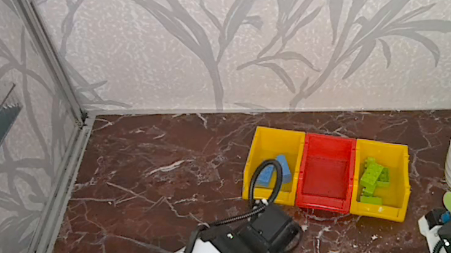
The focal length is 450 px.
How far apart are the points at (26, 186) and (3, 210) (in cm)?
9.7
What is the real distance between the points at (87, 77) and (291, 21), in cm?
54.7
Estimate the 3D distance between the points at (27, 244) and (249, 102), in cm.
64.2
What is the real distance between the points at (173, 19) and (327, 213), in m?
0.57
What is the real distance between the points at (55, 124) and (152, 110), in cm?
24.6
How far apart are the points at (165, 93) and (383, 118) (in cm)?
59.3
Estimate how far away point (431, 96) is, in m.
1.25
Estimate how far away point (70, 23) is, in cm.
105.4
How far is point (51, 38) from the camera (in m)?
1.07
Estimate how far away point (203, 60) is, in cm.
114.1
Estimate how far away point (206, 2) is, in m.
1.02
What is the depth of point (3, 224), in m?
0.95
